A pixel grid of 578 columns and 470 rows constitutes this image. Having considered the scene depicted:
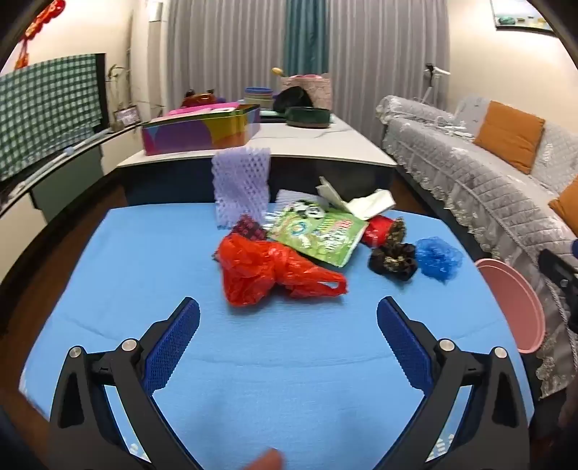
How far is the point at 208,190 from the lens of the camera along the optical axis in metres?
0.41

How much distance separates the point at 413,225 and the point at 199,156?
1.387 feet

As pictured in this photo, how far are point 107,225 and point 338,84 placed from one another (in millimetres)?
2129

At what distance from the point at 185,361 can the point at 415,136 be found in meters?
1.41

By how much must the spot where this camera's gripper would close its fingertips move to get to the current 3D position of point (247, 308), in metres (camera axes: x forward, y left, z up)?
(0.107, 0.047, -0.047)

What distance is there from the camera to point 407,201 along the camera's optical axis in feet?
3.76

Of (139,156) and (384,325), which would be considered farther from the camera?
(139,156)

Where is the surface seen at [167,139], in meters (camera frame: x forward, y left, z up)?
(0.377, 0.250, 0.199)

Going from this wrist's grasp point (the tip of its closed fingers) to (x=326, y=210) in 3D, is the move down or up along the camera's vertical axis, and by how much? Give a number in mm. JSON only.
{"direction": "up", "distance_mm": 73}

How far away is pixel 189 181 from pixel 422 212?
112.8cm

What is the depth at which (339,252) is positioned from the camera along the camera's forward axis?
0.874 feet

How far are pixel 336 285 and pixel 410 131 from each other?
4.279 ft

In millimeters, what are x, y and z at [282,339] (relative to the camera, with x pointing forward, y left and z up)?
(209, 7, -105)

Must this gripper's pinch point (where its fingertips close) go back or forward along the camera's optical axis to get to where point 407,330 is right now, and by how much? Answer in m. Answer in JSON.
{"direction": "back", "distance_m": 0.057}

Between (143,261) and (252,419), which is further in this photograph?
(143,261)

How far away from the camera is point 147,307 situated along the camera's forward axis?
22.3 cm

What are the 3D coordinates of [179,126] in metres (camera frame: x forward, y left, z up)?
(0.362, 0.217, 0.215)

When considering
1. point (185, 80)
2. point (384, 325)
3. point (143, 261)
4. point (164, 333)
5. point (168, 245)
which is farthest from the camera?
point (185, 80)

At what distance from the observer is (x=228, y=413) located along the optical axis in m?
0.14

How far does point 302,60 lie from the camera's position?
1.55 m

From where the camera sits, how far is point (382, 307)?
9.8 cm

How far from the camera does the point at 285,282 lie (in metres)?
0.23

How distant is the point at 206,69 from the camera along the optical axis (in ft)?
5.24

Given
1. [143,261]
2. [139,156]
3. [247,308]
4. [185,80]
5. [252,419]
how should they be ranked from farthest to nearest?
[185,80] > [139,156] > [143,261] > [247,308] > [252,419]

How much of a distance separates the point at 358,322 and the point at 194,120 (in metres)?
0.43

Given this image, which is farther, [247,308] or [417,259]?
[417,259]

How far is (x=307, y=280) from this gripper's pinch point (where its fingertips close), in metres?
0.10
